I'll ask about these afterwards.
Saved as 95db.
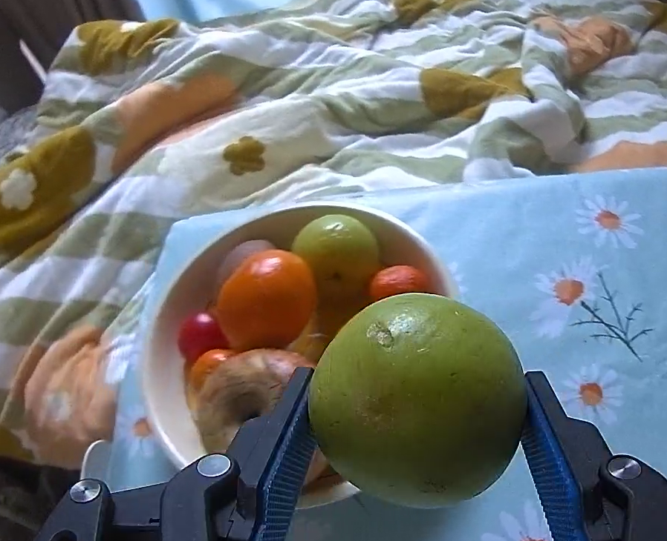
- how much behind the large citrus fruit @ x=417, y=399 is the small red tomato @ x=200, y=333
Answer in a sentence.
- The small red tomato @ x=200, y=333 is farther from the camera than the large citrus fruit @ x=417, y=399 by 0.195 m.
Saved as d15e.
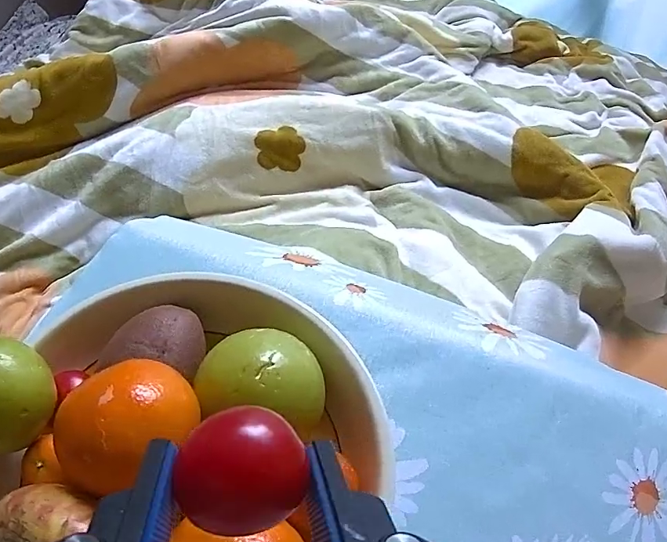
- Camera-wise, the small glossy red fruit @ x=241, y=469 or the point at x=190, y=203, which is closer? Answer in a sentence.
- Checking the small glossy red fruit @ x=241, y=469 against the point at x=190, y=203, the one with less depth is the small glossy red fruit @ x=241, y=469.
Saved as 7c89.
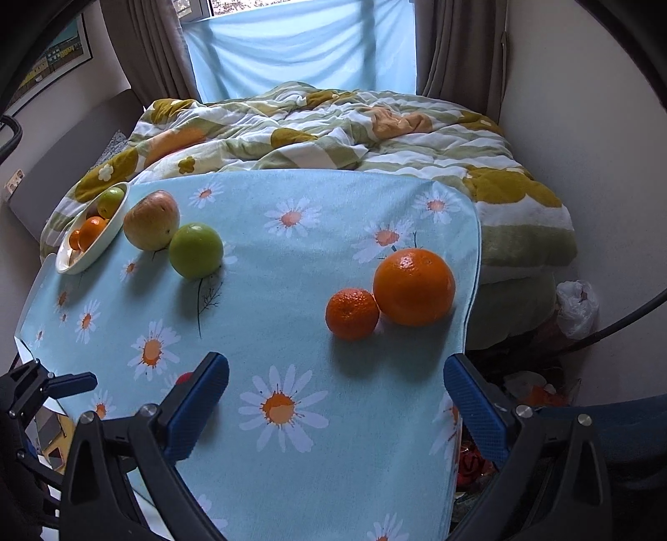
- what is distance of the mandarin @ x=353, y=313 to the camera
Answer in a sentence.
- The estimated depth of the mandarin @ x=353, y=313 from the camera is 0.168 m.
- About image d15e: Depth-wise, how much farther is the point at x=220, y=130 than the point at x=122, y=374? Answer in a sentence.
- With the point at x=122, y=374 set to zero depth, the point at x=220, y=130 sits at 0.466 m.
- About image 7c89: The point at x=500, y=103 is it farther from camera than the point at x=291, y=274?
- yes
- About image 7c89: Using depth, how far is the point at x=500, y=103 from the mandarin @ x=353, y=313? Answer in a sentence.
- Going straight from the point at x=500, y=103 to the mandarin @ x=353, y=313 covers 1.386 m.
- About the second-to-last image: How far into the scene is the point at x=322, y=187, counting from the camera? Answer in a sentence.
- Along the camera's viewing axis, the point at x=322, y=187 is 0.619 m out.
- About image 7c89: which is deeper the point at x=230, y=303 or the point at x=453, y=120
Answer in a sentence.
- In terms of distance to the camera, between the point at x=230, y=303 and the point at x=453, y=120 the larger belongs to the point at x=453, y=120.
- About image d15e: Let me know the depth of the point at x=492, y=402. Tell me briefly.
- The point at x=492, y=402 sits 0.231 m from the camera.
